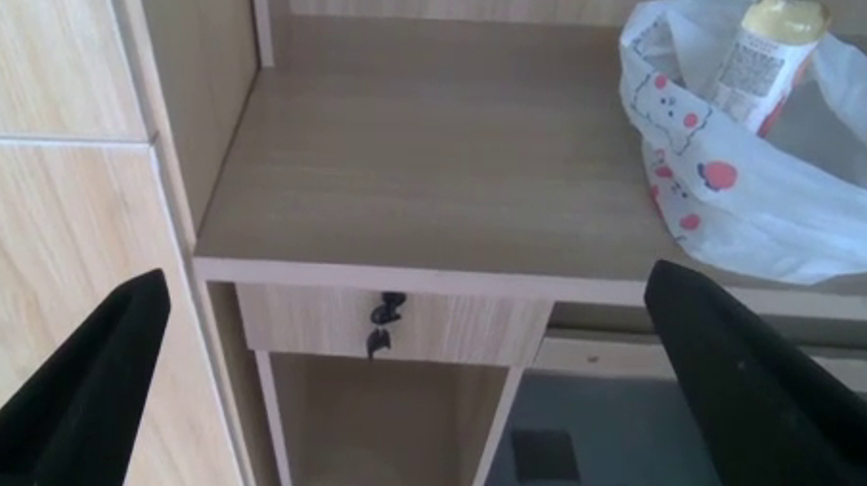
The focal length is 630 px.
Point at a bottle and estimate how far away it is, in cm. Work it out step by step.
Position in the image: (787, 22)
Edges: (743, 17), (811, 53)
Span in the image = sqrt((811 - 743)^2 + (53 - 17)^2) = 77 px
True span ≈ 6.5 cm
Depth = focal length * true span / span in the image = 630 * 6.5 / 77 = 53.2 cm
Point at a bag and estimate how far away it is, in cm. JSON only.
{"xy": [802, 205], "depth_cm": 48.0}
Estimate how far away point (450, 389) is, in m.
1.109
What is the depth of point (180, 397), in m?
0.693
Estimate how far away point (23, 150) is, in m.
0.458
